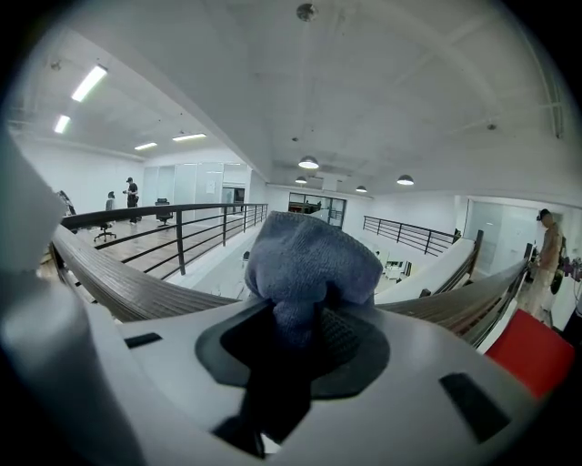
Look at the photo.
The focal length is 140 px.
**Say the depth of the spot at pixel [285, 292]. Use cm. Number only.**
9.4

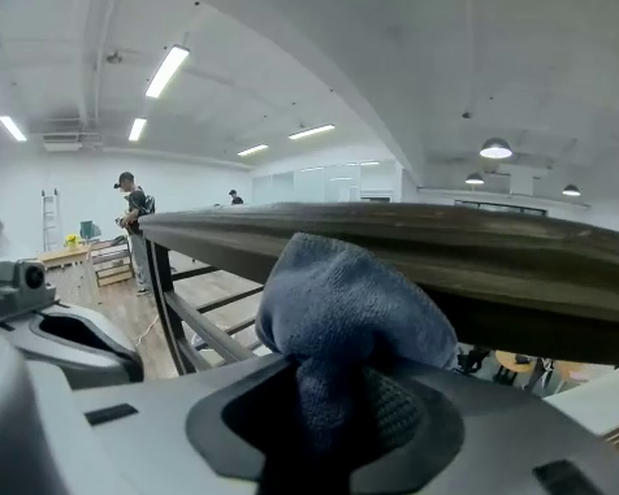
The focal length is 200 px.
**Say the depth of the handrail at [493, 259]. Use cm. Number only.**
8.5

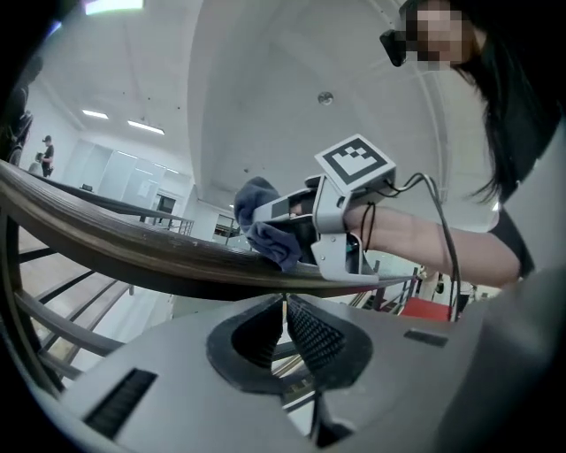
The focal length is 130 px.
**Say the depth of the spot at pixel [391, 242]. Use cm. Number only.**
13.4

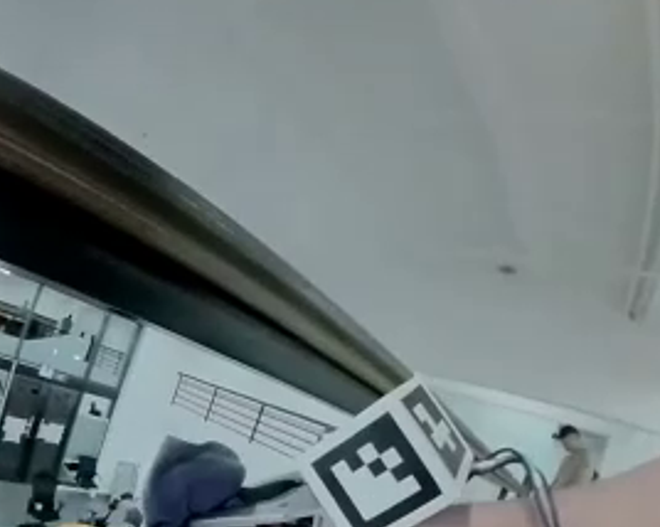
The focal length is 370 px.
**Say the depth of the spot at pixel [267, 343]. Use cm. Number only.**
26.2

